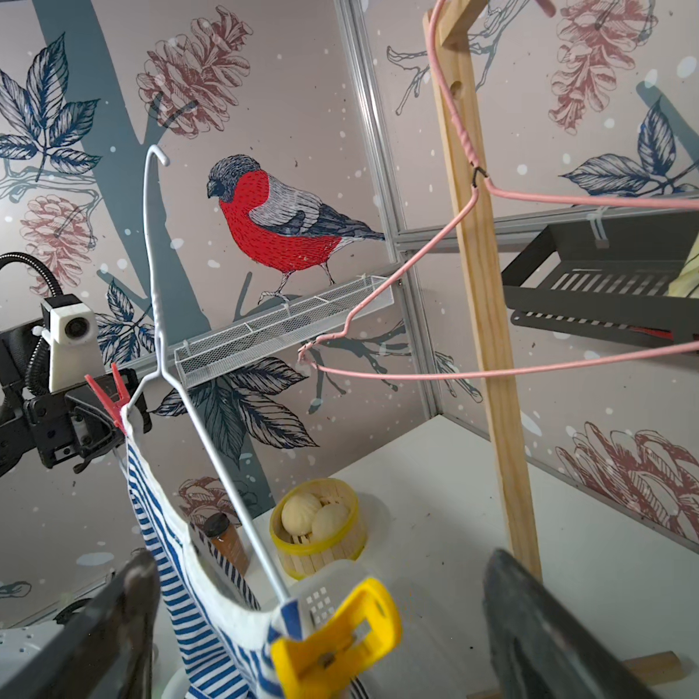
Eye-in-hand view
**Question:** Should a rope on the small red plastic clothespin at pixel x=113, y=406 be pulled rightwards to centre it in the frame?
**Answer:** Yes

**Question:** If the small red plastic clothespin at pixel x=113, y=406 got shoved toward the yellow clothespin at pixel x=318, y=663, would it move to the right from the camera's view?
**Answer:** Yes

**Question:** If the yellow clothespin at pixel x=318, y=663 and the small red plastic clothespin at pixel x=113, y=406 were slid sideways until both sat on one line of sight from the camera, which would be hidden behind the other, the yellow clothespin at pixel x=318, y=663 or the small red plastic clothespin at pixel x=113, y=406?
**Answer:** The small red plastic clothespin

